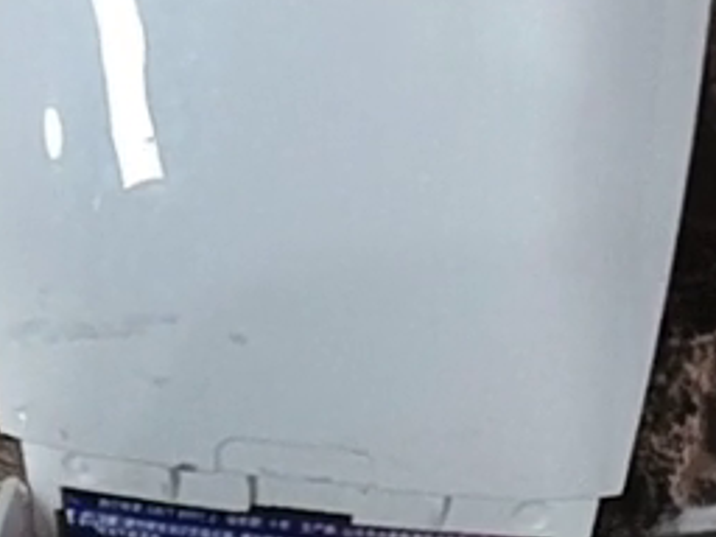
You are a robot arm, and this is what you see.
### Give the depth of point (15, 331) relative to the camera. Roughly is fine. Say it as you would aloud.
Eight centimetres

### Nearer to camera: point (146, 18), or point (602, 535)?
Point (146, 18)

### Give the depth of point (283, 286) relative to the camera. Roughly is fine. Say it as you would aloud.
Seven centimetres

### is point (311, 401) further away than 4.1 centimetres from cam
Yes

### Tell me the distance from the viewpoint to point (348, 188). Roughly is fine. Say it as you would aloud.
Seven centimetres

